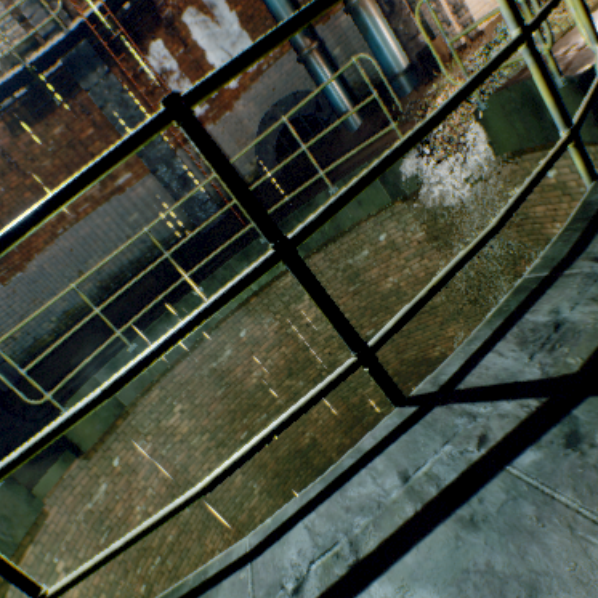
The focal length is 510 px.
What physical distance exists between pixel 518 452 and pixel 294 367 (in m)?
8.53

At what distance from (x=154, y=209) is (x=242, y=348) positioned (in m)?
4.37

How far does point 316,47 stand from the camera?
1017 centimetres

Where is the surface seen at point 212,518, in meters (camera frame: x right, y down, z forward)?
(-1.50, 3.84, 8.69)

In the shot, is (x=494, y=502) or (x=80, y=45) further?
(x=80, y=45)

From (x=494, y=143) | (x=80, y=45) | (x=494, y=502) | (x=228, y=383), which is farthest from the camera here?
(x=80, y=45)

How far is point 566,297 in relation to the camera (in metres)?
1.71

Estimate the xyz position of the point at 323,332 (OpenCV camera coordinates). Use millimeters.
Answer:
(466, 667, 9617)

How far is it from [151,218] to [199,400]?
477 cm

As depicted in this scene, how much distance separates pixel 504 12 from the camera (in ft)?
7.00

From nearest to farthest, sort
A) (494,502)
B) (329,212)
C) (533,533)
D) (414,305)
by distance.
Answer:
(533,533), (494,502), (329,212), (414,305)

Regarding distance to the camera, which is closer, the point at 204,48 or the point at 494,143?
the point at 494,143

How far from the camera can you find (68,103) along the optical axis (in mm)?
11226

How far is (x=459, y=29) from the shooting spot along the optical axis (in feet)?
30.8

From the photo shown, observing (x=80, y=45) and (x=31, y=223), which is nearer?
(x=31, y=223)

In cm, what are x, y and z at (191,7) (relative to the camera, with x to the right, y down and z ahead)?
(-210, -572, 1086)

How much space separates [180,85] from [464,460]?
11505mm

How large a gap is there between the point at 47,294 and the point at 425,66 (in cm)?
865

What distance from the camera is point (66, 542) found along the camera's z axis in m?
6.66

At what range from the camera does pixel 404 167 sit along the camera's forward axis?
750cm

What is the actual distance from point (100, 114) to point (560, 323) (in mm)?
11623

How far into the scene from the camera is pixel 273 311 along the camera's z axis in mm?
9505

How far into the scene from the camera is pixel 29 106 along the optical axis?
1106 centimetres
